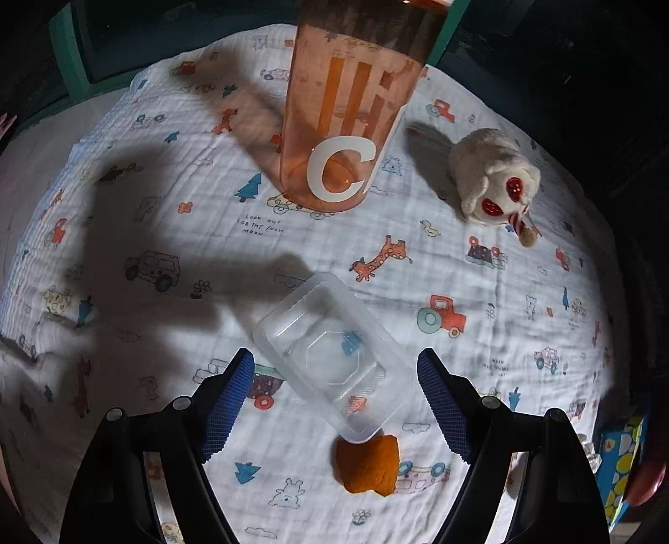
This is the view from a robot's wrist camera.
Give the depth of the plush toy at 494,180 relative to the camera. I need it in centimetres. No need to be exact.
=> 17 centimetres
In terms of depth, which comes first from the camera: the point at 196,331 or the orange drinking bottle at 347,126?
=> the orange drinking bottle at 347,126
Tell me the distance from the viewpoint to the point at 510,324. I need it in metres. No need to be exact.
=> 0.20 metres
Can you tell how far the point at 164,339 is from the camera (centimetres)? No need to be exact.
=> 14 centimetres
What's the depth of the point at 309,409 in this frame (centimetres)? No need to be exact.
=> 15 centimetres
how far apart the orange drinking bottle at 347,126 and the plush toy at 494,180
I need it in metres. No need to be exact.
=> 0.13 metres
